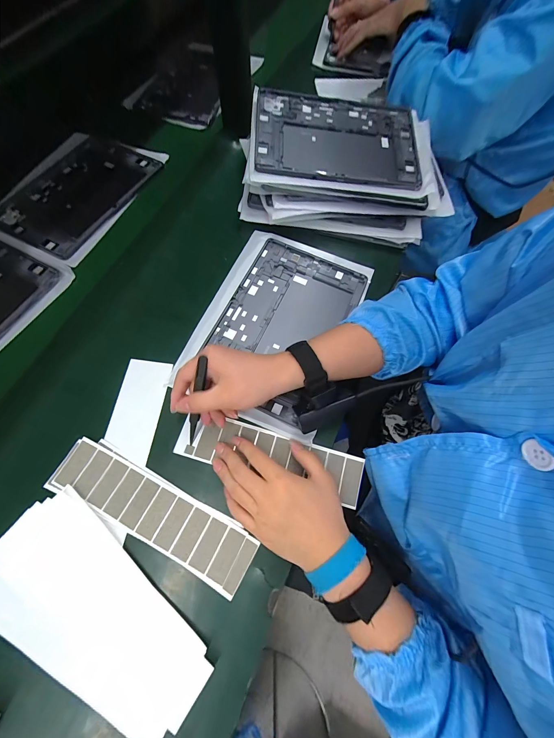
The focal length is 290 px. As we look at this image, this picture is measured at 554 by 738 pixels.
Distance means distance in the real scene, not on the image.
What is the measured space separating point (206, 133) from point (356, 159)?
0.33 m

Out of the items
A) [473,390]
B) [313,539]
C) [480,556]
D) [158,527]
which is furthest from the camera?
[158,527]

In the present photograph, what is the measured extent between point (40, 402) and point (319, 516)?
0.36 meters

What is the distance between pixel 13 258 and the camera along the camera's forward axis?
44.7 centimetres

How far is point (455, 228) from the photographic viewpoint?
726 millimetres

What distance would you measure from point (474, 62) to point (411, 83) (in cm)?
9.0

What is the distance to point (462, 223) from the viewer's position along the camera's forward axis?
71.9cm

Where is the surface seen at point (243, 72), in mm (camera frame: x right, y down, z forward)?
(-56, -485, 482)

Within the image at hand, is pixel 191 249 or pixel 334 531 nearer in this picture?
pixel 334 531

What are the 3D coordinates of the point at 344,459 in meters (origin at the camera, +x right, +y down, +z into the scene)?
(0.080, 0.108, 0.352)

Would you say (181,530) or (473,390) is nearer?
(473,390)

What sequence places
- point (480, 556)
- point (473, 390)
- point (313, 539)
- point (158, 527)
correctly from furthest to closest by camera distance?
point (158, 527), point (313, 539), point (473, 390), point (480, 556)

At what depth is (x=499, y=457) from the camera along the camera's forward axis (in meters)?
0.21

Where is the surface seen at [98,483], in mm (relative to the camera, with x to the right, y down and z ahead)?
(-200, 129, 326)

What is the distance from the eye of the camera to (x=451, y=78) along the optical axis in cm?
47.0

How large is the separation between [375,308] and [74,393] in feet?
1.26

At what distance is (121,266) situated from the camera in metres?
0.44

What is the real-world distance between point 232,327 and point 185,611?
32.1cm

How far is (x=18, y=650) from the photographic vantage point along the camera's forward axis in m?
0.27

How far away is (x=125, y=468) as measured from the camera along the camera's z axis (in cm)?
33.3

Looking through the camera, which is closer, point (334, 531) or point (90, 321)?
point (334, 531)

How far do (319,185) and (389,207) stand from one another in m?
0.11

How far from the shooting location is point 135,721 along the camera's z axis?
0.26 meters
